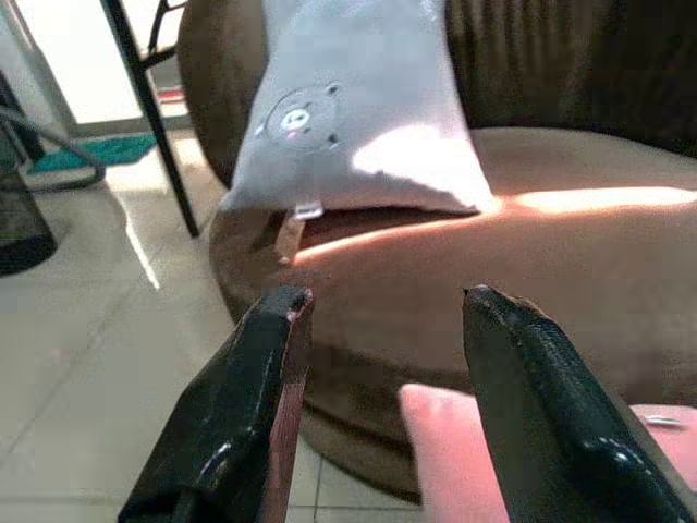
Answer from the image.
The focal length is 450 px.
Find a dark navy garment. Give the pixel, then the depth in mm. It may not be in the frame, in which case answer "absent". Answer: absent
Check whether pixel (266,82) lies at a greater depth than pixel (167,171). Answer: no
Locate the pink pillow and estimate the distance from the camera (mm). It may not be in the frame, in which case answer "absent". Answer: (445,437), 343 mm
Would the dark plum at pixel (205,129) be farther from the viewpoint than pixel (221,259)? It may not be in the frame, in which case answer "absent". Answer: absent
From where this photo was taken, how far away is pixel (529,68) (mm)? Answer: around 695 mm
